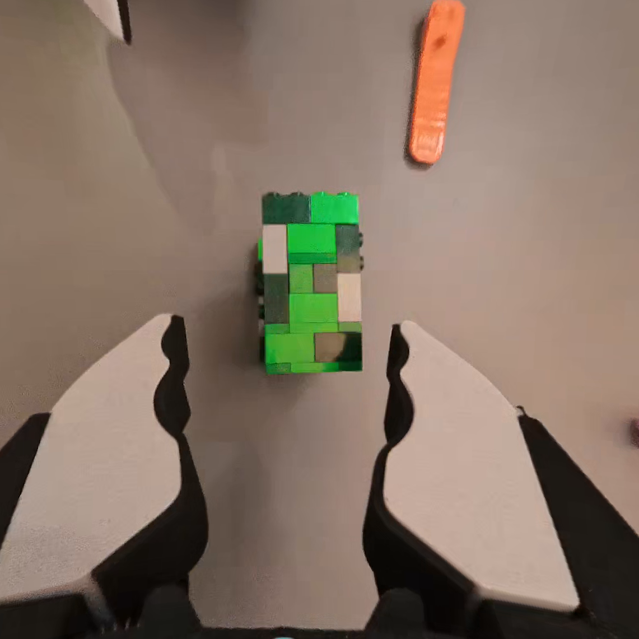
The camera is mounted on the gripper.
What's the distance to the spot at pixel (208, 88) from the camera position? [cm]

21.4 cm

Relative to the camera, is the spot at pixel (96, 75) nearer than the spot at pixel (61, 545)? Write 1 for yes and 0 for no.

0

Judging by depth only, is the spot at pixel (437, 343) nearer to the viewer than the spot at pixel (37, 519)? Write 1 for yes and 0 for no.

0

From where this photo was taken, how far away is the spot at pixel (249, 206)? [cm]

21.3 cm

